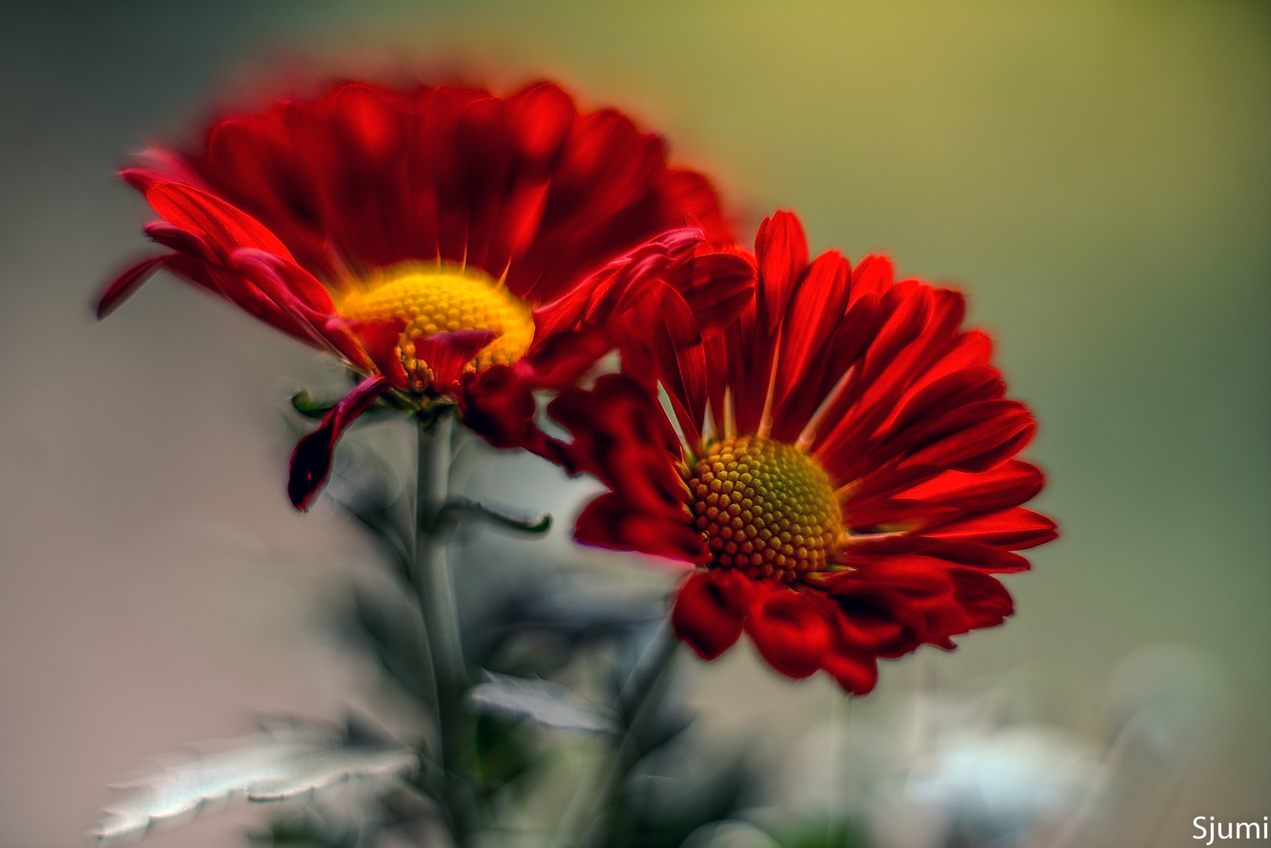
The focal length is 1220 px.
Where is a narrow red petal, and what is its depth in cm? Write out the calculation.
Position in the image: (779, 262)
Opposite edges: (771, 332), (785, 210)
Size in pixels = √((785 − 771)² + (332 − 210)²) = 123 px
Actual size ≈ 1.0 cm
Distance = focal length × actual size ÷ size in pixels = 1220 × 1.0 ÷ 123 = 9.9 cm
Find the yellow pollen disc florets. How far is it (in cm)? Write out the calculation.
Position in the image: (444, 312)
Opposite edges: (347, 297), (532, 330)
Size in pixels = √((532 − 347)² + (330 − 297)²) = 188 px
Actual size ≈ 1.8 cm
Distance = focal length × actual size ÷ size in pixels = 1220 × 1.8 ÷ 188 = 11.7 cm
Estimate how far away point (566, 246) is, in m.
0.122
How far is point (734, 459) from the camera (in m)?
0.114
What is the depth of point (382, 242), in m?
0.124
